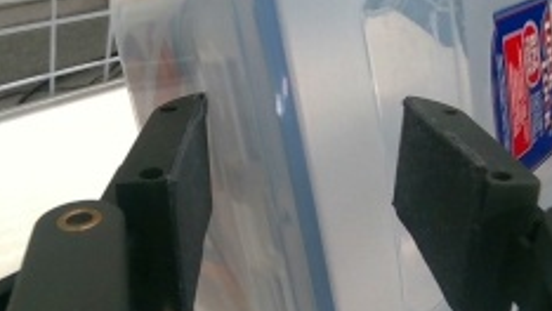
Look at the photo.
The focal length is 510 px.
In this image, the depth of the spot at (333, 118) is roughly 13.1 centimeters.
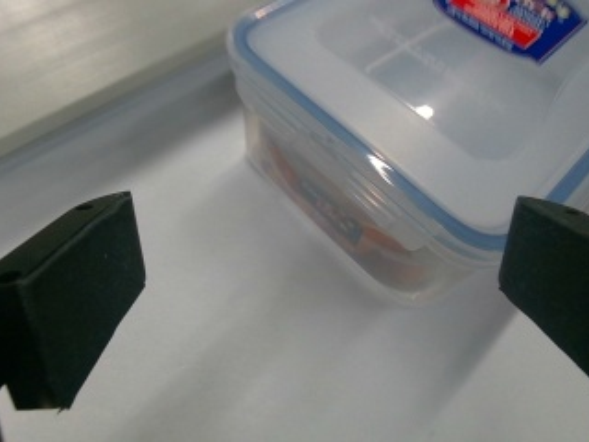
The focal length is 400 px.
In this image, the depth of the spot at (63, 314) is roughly 6.8 centimeters.
